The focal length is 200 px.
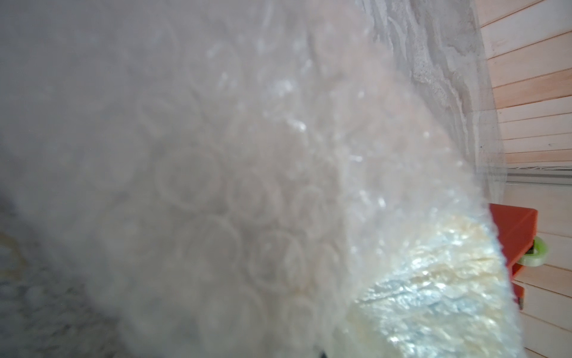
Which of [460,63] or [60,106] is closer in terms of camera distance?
[60,106]

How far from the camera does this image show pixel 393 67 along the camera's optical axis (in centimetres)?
15.3

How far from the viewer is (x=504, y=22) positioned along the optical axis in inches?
10.90

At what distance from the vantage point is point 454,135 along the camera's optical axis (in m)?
0.248

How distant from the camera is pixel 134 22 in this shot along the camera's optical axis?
64mm

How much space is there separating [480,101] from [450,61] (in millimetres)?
148

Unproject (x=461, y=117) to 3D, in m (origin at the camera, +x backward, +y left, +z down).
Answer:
(-0.258, -0.234, -0.079)

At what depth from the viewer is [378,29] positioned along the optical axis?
0.455ft

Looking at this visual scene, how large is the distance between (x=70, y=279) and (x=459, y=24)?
371 millimetres

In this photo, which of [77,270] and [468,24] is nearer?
[77,270]

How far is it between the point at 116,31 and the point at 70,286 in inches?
2.93

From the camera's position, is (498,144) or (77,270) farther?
(498,144)

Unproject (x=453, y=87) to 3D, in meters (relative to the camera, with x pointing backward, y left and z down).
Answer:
(-0.232, -0.200, -0.103)

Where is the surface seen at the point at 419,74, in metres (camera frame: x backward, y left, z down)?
(-0.179, -0.124, -0.091)

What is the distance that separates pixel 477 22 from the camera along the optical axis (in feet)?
0.874

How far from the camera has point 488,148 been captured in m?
0.359

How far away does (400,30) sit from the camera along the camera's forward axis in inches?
6.11

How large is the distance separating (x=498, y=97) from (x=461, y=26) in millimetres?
246

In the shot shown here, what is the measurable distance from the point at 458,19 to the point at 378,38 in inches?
6.90

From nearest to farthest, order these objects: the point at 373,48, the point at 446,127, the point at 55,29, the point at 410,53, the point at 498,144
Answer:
the point at 55,29 < the point at 373,48 < the point at 410,53 < the point at 446,127 < the point at 498,144

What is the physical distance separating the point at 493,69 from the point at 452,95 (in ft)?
0.666

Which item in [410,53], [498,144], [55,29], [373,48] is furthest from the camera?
[498,144]

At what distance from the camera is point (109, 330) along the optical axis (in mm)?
67
